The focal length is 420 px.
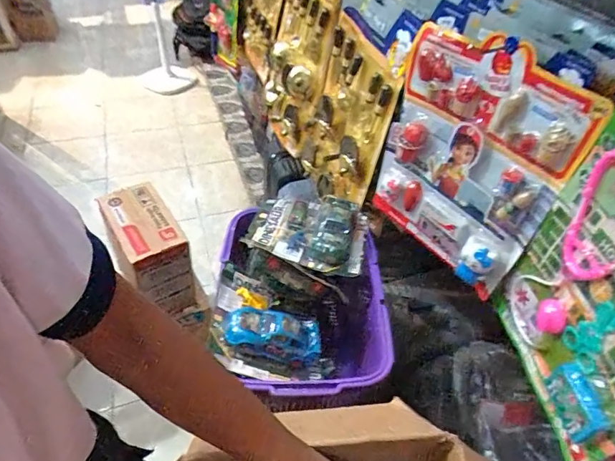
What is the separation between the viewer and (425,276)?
1113mm

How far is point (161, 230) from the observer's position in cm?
110.6

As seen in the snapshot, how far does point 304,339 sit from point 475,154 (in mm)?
397

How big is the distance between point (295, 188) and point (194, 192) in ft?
3.283

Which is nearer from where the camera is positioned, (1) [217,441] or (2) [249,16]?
(1) [217,441]

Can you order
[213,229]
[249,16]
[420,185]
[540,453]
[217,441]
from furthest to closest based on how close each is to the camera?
[213,229]
[249,16]
[540,453]
[420,185]
[217,441]

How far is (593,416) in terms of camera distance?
0.515 meters

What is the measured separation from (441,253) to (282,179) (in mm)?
867

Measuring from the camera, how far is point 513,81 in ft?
1.820

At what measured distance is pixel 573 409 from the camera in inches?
21.14

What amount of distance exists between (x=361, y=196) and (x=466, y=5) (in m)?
0.439

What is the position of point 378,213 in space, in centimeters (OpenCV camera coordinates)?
(17.6, -4.2, 103.8)

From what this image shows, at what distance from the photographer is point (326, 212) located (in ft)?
2.735

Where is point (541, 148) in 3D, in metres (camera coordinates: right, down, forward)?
(0.308, -0.108, 0.548)

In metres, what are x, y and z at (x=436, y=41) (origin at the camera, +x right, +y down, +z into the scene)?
(0.191, -0.279, 0.616)

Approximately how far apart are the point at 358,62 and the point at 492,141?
37.0 centimetres

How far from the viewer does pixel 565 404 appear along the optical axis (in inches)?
21.59

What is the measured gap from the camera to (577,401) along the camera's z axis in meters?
0.532

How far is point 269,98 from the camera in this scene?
3.999ft

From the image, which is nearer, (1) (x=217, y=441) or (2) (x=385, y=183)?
(1) (x=217, y=441)

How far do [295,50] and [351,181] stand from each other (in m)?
0.384

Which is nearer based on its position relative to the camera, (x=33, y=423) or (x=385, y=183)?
(x=33, y=423)

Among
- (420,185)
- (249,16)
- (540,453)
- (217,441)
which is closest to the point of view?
(217,441)
